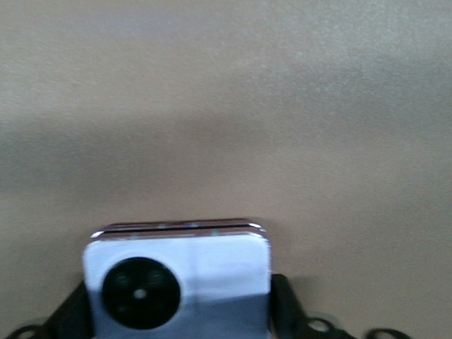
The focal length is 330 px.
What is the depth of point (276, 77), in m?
0.130
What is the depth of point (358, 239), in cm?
14.5
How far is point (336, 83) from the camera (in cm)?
13.1
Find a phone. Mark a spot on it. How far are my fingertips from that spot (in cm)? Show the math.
Where the fingertips would meet: at (185, 285), depth ≈ 16.4 cm
Phone: at (180, 289), depth ≈ 12.8 cm
Forward = object depth - fingertip depth = 12.8 - 16.4 = -3.6 cm
Right of the fingertips ≈ 0.0 cm
Down from the fingertips ≈ -1.1 cm
Total distance = √(forward² + right² + down²) = √((-3.6)² + 0.0² + (-1.1)²) = 3.8 cm
